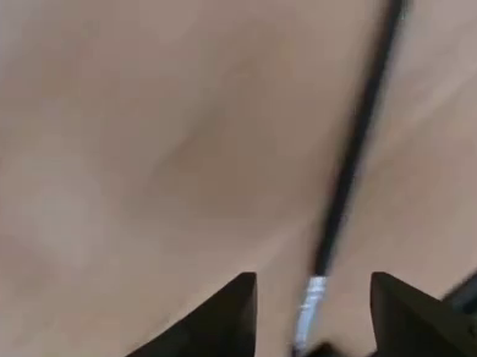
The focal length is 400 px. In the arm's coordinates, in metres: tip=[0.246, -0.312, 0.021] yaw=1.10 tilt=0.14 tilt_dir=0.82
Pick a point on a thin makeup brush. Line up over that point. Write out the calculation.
Thin makeup brush: pixel (356, 159)
Where the gripper would land: (294, 239)
Offset right in the image: about 0.020 m
Offset up in the image: about 0.029 m
Image right, in the arm's axes = (cos(yaw), sin(yaw)) = (cos(1.10), sin(1.10)) = (0.454, 0.891)
Image up, in the arm's axes = (-sin(yaw), cos(yaw)) = (-0.891, 0.454)
Move = offset right * image right + offset up * image up = 0.020 * (0.454, 0.891) + 0.029 * (-0.891, 0.454) = (-0.017, 0.031) m
Goal = tip + move = (0.246, -0.312) + (-0.017, 0.031) = (0.229, -0.281) m
Length of the move = sqrt((-0.017)^2 + 0.031^2) = 0.035 m
Lined up before moving (within 0.02 m)? 0.035 >= 0.02, so no
